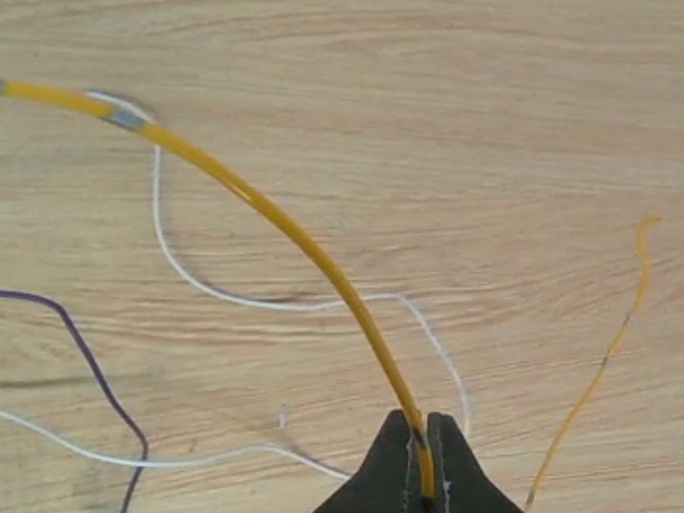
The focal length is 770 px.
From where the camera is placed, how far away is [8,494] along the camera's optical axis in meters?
0.275

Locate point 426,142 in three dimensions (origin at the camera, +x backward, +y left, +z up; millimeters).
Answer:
(-340, -38, 49)

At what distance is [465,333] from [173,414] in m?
0.126

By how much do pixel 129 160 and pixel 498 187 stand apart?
156 mm

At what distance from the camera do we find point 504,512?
89mm

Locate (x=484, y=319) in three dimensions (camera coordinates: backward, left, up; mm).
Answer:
(-335, -64, -28)

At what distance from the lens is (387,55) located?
34.1 centimetres

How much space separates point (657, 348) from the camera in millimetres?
358

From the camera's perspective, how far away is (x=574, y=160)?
0.360m

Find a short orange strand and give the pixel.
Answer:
(603, 364)

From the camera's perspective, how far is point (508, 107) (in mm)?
354

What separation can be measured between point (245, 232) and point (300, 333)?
1.78 inches

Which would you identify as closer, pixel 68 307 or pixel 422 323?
pixel 68 307

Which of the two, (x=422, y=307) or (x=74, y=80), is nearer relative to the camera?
(x=74, y=80)

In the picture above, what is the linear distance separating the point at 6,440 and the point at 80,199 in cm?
9.0

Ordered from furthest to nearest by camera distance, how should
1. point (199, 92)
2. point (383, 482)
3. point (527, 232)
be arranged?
point (527, 232)
point (199, 92)
point (383, 482)

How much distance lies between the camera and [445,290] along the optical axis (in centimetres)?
33.2

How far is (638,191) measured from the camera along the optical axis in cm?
36.7
